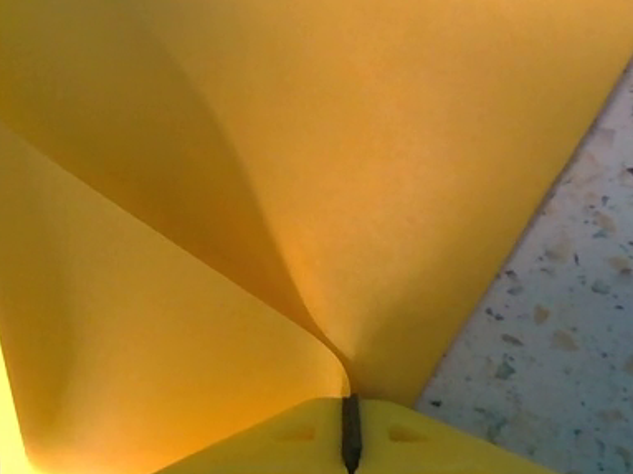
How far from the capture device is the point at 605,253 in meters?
0.082

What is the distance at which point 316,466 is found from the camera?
0.072 m

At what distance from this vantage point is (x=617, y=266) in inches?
3.22

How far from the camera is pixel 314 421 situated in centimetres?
8.4

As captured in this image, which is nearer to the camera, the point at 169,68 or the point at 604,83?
the point at 604,83

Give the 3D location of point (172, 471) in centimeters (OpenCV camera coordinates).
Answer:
(-1.5, 2.5, 7.2)

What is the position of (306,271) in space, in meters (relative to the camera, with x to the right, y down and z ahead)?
(-0.001, 0.005, 0.096)

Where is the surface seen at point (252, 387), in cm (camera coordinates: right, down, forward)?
(-1.0, 2.3, 10.1)

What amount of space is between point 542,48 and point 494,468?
0.051 meters

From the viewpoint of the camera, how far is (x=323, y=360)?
0.317ft

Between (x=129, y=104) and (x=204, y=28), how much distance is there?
0.058ft

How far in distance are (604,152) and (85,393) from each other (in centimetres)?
9.1

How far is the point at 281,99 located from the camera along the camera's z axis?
0.093 meters

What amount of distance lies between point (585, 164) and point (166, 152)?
0.062 meters

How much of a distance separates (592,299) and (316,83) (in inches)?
1.87

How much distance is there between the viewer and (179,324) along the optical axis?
105 millimetres

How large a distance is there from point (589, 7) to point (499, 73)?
1.3 centimetres

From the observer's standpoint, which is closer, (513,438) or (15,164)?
(513,438)

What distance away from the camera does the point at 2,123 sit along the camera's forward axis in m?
0.112

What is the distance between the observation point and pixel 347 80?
89mm
